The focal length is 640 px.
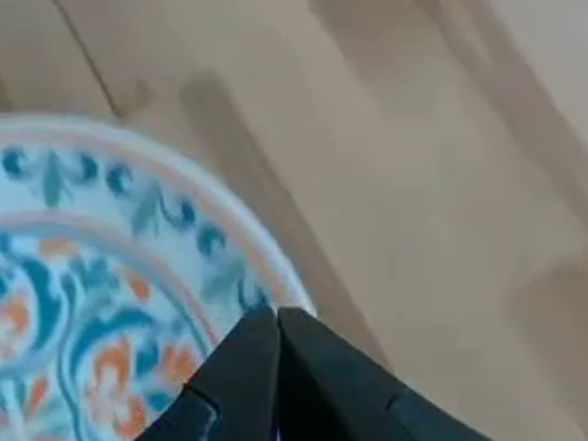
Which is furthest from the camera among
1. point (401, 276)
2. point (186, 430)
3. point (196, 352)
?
point (401, 276)

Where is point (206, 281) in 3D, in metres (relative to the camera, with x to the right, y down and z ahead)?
(-0.030, 0.021, 0.212)

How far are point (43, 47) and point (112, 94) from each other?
0.04m

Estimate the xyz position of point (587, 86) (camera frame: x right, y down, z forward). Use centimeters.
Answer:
(10.7, -4.9, 24.4)

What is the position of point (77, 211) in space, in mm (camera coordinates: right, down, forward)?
(-76, -3, 218)

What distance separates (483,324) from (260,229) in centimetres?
8.5

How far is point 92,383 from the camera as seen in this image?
0.686 feet

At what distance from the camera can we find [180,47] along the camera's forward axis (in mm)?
252

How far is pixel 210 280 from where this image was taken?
21.2cm

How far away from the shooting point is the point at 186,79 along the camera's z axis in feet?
0.82

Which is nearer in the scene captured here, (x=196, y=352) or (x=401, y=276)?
(x=196, y=352)

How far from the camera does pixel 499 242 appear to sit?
0.23 meters

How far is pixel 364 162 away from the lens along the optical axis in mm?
241

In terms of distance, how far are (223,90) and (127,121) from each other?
0.04m

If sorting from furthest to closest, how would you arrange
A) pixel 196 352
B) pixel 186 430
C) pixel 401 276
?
pixel 401 276 > pixel 196 352 > pixel 186 430

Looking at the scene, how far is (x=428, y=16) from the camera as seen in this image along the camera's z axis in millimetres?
251

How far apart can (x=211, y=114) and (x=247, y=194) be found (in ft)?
0.12

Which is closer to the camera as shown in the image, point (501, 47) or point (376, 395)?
point (376, 395)

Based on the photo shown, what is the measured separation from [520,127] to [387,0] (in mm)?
70

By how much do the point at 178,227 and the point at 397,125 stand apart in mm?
91

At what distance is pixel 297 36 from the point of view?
0.25 metres

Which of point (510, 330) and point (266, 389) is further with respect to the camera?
point (510, 330)

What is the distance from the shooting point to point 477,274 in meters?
0.23
